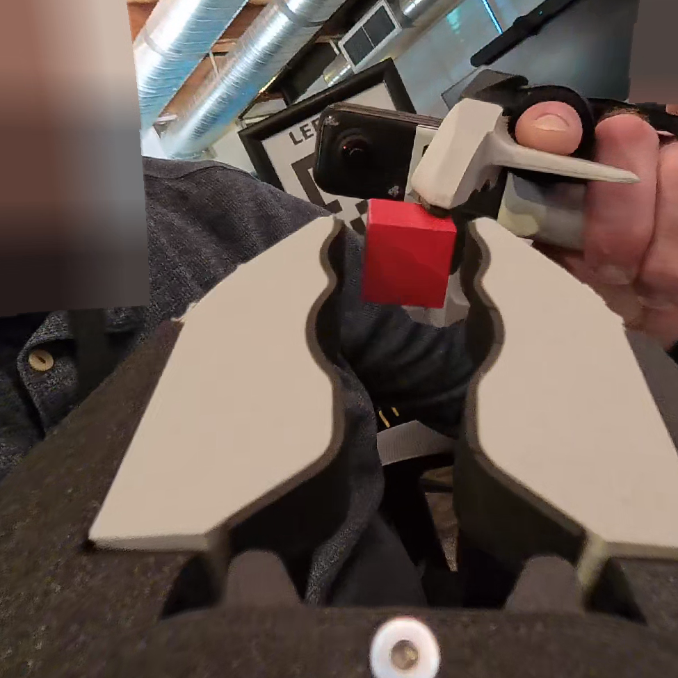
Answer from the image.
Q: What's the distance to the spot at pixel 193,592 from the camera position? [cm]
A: 7
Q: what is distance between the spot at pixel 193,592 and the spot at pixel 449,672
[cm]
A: 3
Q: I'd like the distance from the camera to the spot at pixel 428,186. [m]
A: 0.13
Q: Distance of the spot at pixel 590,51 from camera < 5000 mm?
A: Yep.
